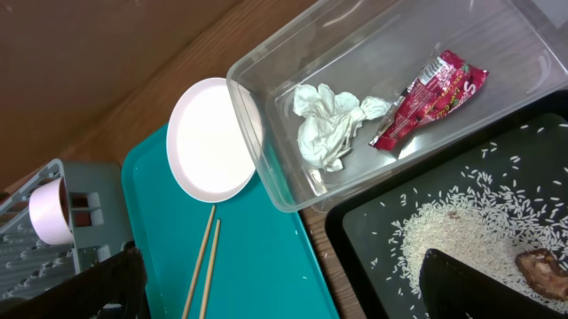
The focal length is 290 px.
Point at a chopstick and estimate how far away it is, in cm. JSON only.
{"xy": [208, 229], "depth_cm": 44.3}
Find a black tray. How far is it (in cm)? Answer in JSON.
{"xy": [351, 247], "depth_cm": 34.8}
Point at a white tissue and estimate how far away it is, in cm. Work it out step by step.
Location: (334, 113)
Endpoints: (324, 168), (344, 92)
Apparent size = √((344 - 324)² + (168 - 92)²) = 79 px
True size ≈ 10.2 cm
Distance from the camera = focal length · true size / apparent size = 290 · 10.2 / 79 = 37.4 cm
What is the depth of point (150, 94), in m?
0.553
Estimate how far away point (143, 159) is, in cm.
53.4
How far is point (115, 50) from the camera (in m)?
0.475
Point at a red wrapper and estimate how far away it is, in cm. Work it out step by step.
Location: (450, 80)
Endpoints: (373, 146), (467, 64)
Apparent size = √((467 - 373)² + (146 - 64)²) = 125 px
True size ≈ 13.0 cm
Distance from the camera = focal length · true size / apparent size = 290 · 13.0 / 125 = 30.2 cm
